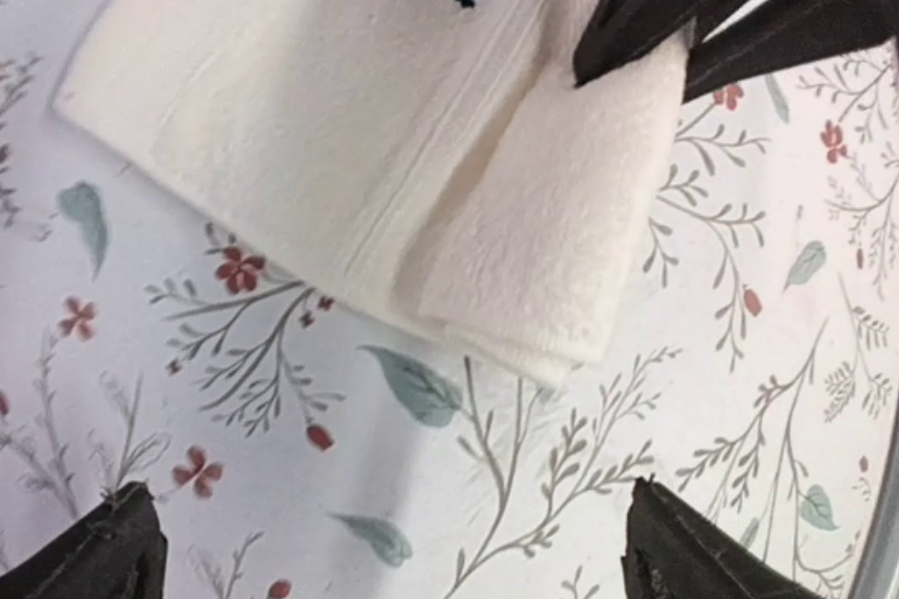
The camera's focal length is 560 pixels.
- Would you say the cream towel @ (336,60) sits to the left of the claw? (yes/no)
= yes
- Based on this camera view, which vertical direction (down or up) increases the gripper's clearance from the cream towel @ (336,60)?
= down
